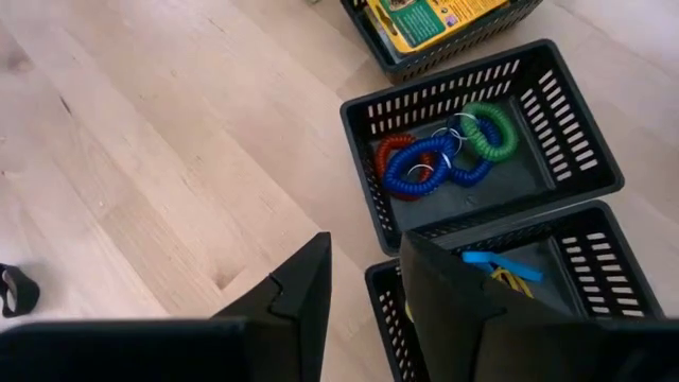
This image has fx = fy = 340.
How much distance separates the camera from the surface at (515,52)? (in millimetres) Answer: The camera is 239 mm from the surface at (515,52).
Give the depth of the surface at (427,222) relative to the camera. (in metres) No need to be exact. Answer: 0.27 m, roughly.
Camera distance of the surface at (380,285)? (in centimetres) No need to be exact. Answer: It's 23 cm away.
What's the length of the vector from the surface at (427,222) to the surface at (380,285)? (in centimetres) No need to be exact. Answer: Around 7 cm, point to point.
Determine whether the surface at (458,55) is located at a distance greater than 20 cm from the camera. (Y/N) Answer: Y.
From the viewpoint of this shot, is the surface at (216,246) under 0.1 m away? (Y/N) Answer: N.
